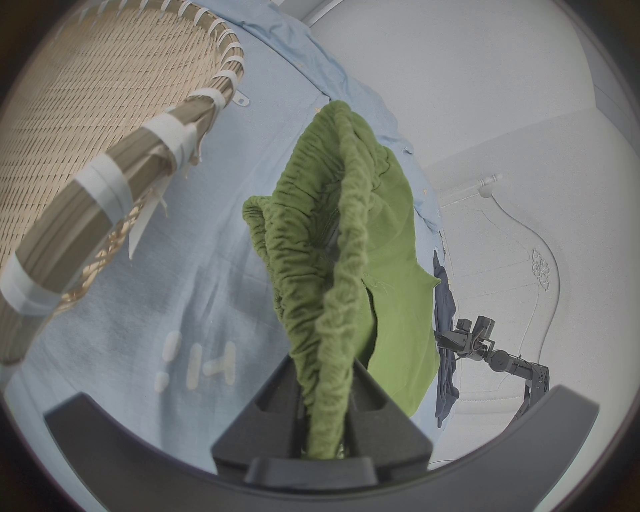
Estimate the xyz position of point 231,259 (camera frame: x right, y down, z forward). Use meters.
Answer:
(-0.058, 0.002, 0.107)

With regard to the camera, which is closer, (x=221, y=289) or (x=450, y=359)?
(x=221, y=289)

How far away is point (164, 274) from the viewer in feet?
0.243

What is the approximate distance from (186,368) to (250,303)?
56 mm

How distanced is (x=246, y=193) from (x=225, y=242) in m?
0.045

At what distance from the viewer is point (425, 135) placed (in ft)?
3.811

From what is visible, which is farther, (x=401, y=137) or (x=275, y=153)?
(x=401, y=137)

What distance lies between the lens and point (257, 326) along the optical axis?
0.108m

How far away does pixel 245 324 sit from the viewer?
4.00 inches

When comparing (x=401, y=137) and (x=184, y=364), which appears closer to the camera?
(x=184, y=364)

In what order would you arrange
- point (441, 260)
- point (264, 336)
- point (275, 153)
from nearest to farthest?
1. point (264, 336)
2. point (275, 153)
3. point (441, 260)

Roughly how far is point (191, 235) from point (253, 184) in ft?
0.221

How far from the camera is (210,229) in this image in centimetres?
10.0

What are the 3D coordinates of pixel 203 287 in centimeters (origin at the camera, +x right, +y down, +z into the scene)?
(-6.8, 1.9, 8.9)

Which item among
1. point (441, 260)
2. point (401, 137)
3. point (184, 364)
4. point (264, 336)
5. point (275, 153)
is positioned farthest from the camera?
point (441, 260)

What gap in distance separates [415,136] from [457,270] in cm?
117.4

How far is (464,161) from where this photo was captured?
1.114 meters

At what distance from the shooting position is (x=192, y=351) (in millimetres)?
74

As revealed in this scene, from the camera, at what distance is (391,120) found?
53.0cm

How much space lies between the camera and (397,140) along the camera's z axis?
1.575 feet

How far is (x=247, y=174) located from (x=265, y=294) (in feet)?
0.323

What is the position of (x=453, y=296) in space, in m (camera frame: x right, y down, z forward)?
(0.732, 0.223, 0.790)

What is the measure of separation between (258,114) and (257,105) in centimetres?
1.7
